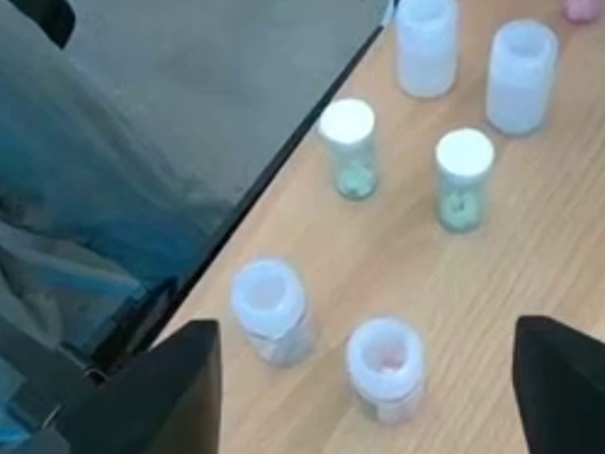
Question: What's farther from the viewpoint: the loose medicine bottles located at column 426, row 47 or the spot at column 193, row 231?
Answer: spot at column 193, row 231

